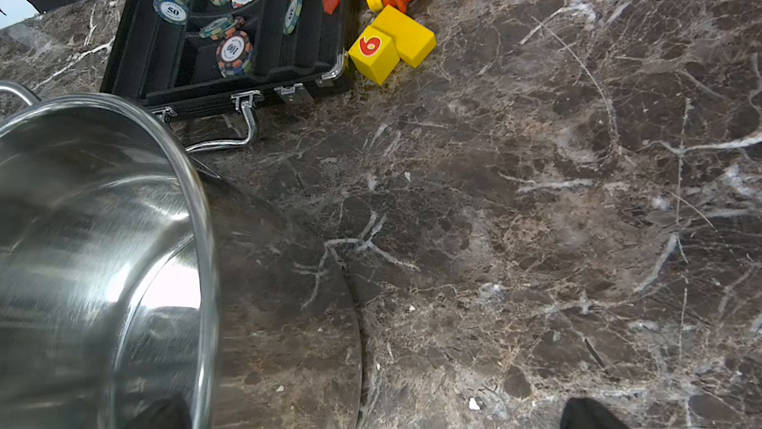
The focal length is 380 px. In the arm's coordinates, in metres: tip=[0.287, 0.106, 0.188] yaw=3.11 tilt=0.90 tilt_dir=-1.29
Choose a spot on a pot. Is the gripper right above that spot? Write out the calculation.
Pot: pixel (110, 283)
Where the gripper would land: (468, 379)
Error right in the picture ≈ -0.277 m
Error up in the picture ≈ 0.062 m
Picture right, in the arm's axes = (cos(yaw), sin(yaw)) = (cos(3.11), sin(3.11)) = (-1.000, 0.032)
Picture up, in the arm's axes = (-sin(yaw), cos(yaw)) = (-0.032, -1.000)
Move = error right × picture right + error up × picture up = -0.277 × (-1.000, 0.032) + 0.062 × (-0.032, -1.000) = (0.275, -0.071) m
Goal = tip + move = (0.287, 0.106) + (0.275, -0.071) = (0.562, 0.035) m
Distance to move = √(0.275² + (-0.071)²) = 0.284 m
Lined up (within 0.02 m)? 0.284 ≥ 0.02, so no
